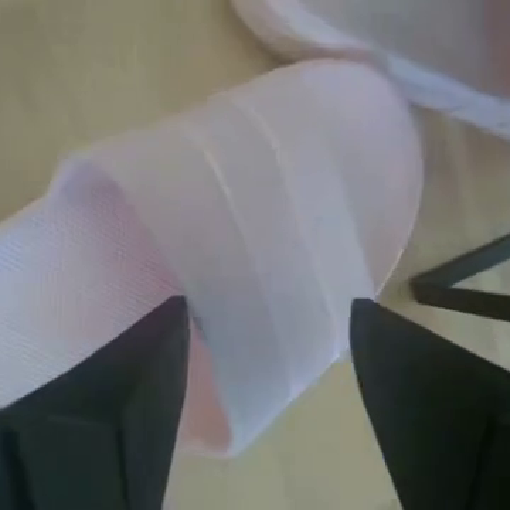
Prompt: Is the separation between the strap at (x=268, y=213) and the tool tip below 30 mm? Yes or no?
Response: no

